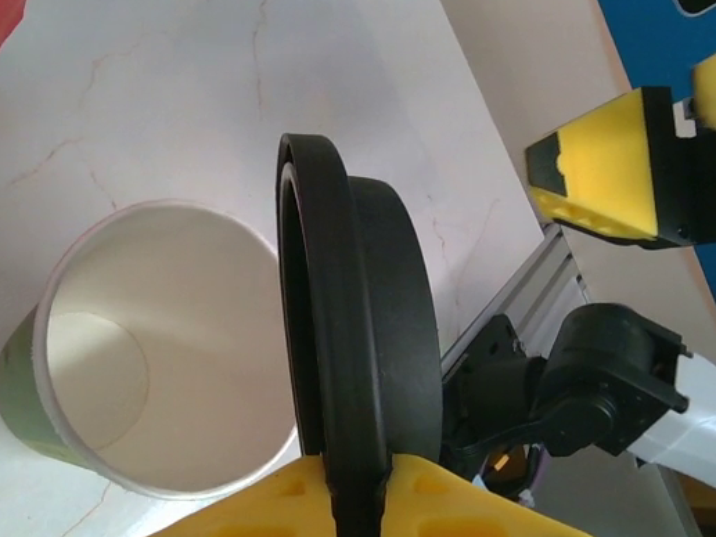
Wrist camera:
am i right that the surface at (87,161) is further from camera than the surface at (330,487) yep
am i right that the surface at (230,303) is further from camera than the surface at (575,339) nope
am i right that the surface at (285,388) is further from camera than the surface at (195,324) nope
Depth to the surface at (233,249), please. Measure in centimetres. Somewhere near 18.6 cm.
